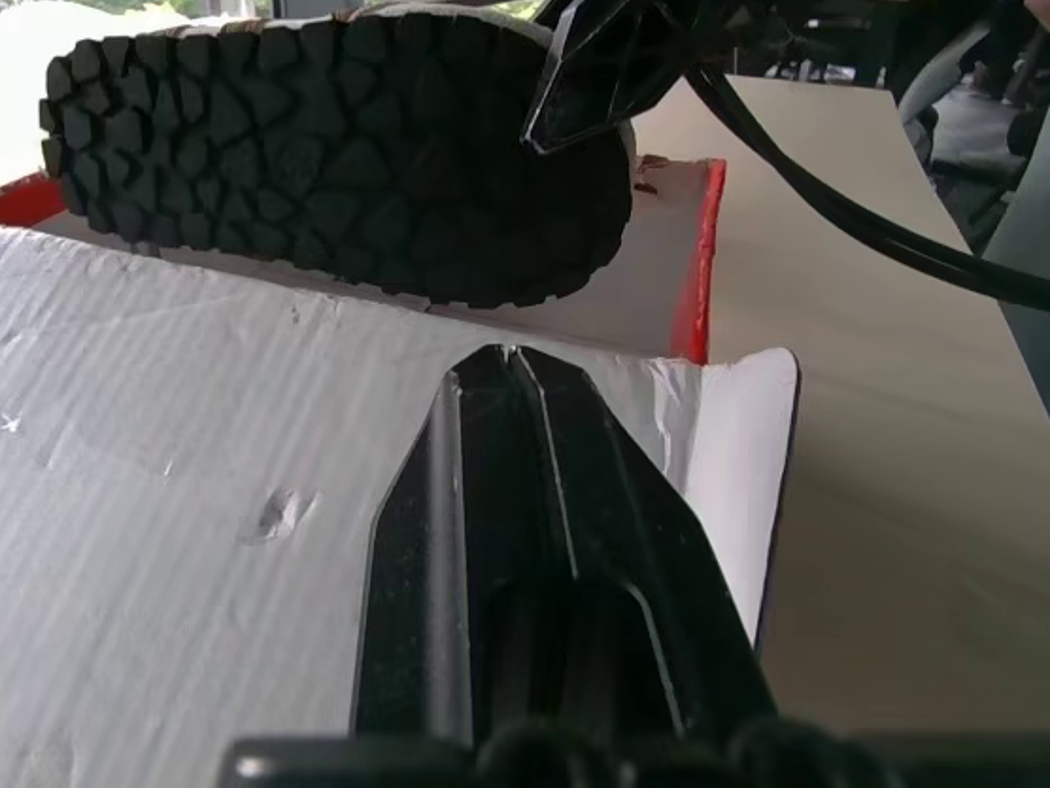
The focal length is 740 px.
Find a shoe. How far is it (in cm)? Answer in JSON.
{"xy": [346, 146], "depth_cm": 17.7}
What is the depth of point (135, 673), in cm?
11.6
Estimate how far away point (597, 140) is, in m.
0.17
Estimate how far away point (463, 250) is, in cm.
18.3
